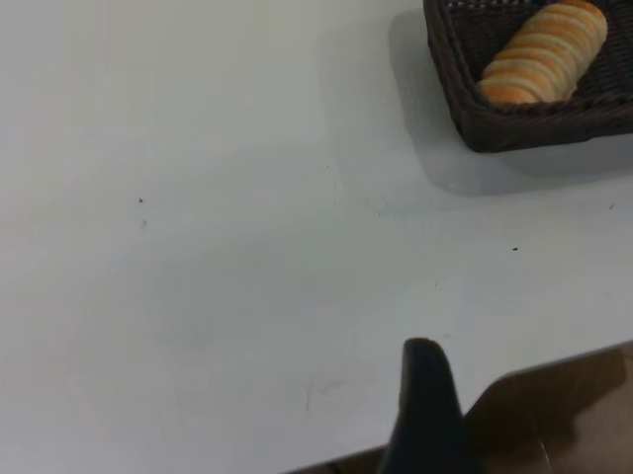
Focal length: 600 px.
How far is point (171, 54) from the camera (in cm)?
55.1
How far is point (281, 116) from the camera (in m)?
0.52
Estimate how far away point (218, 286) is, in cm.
46.0
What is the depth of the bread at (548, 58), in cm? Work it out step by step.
Real size ≈ 6.4 cm
Edge pixels: (518, 31), (577, 85)
Size in the image = sqrt((577 - 518)^2 + (85 - 31)^2) = 80 px
Depth = focal length * real size / size in the image = 600 * 6.4 / 80 = 48.0 cm
